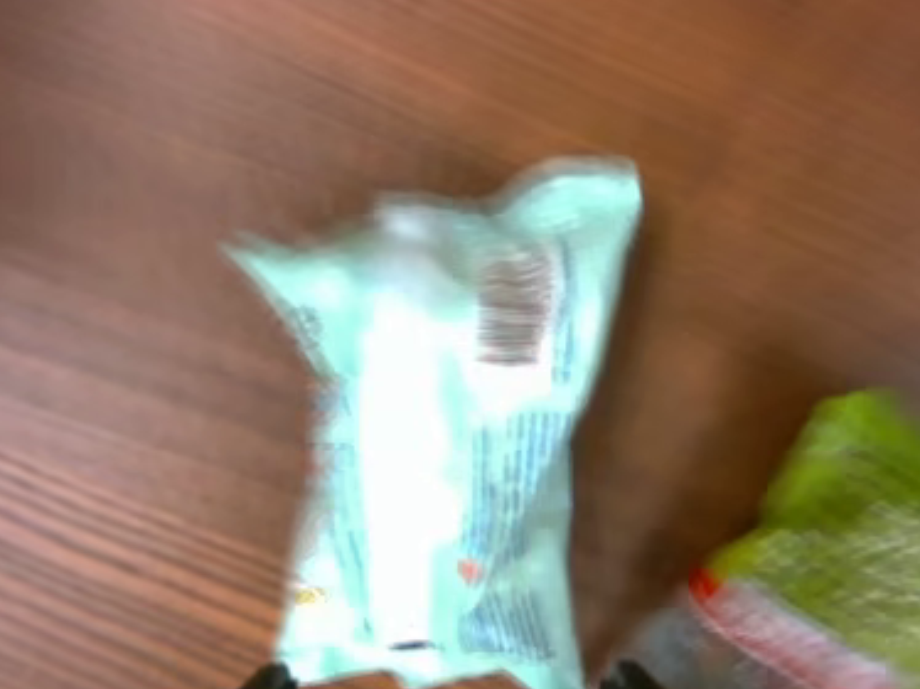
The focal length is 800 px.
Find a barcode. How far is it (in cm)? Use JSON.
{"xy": [515, 281], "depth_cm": 15.6}
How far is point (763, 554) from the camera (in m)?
0.188
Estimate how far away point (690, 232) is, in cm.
18.6
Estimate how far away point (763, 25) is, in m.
0.170
